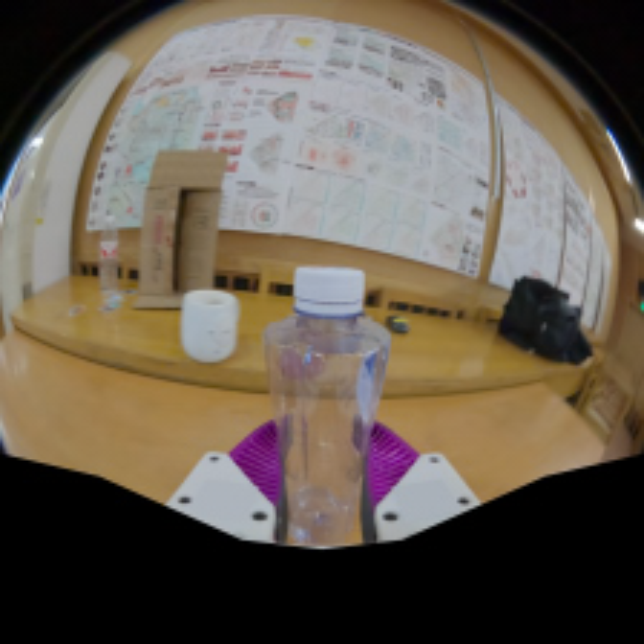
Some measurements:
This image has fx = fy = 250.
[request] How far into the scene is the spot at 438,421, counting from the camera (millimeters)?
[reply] It's about 399 millimeters away.
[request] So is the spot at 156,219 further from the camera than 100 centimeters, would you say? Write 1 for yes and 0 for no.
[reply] 0
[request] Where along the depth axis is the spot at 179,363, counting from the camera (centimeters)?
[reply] The depth is 35.3 centimeters.
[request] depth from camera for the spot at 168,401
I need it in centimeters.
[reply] It's about 32.0 centimeters away.
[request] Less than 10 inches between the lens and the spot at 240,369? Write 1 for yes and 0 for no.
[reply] 0
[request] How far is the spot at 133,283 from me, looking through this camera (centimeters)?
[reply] Its depth is about 65.9 centimeters.
